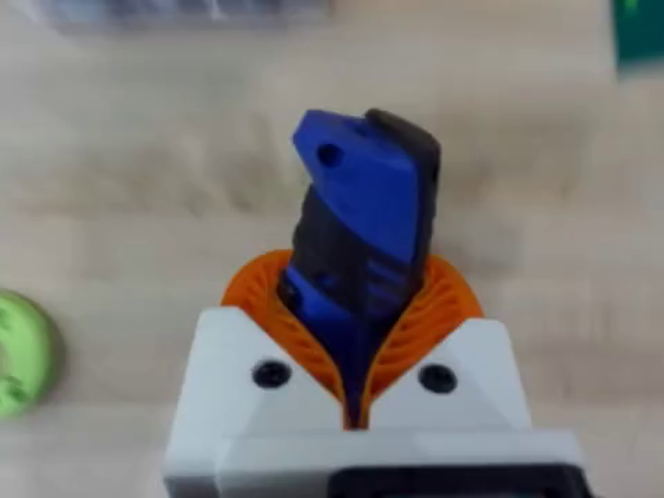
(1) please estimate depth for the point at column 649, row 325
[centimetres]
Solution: 37.1 cm.
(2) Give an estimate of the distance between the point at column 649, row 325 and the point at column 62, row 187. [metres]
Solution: 0.436 m.
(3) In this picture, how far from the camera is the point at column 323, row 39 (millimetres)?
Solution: 342 mm.
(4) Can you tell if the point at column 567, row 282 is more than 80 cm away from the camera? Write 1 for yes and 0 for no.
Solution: 0
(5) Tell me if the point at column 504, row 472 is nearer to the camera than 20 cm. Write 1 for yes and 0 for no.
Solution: 1
